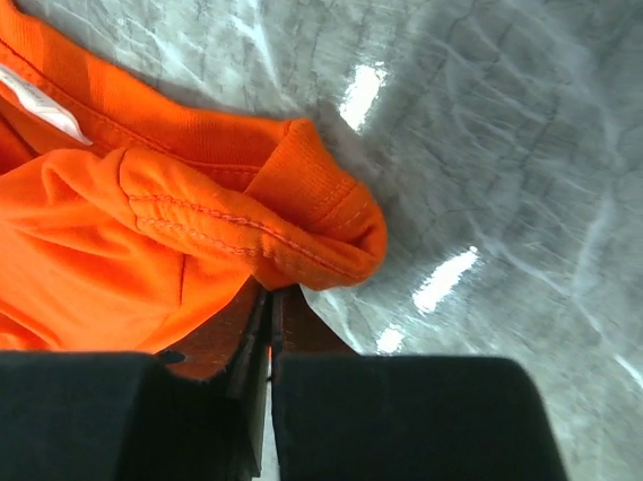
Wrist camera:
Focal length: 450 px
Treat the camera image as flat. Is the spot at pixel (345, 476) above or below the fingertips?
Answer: Below
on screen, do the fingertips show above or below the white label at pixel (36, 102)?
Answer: Below
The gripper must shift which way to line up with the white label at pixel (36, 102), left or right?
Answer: Left
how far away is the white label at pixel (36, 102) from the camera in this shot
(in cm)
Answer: 14.3 cm
